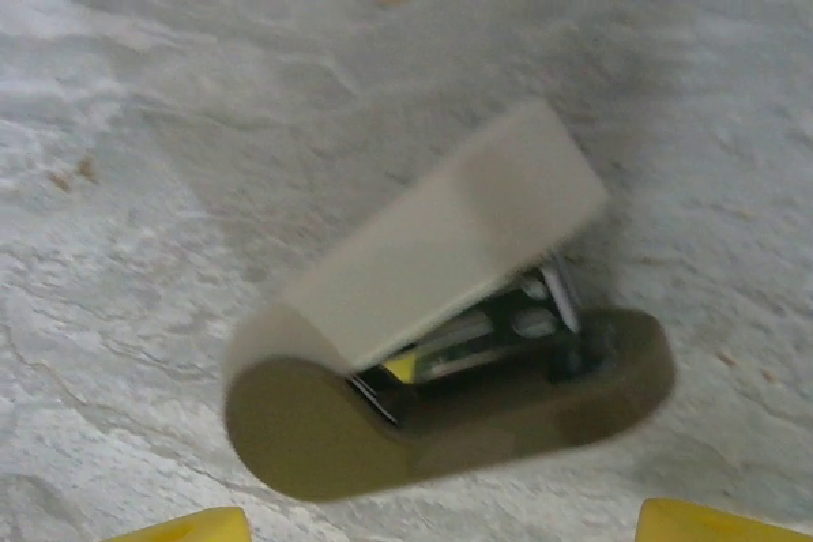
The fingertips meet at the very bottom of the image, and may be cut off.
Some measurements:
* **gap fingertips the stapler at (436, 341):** 0.04 metres.
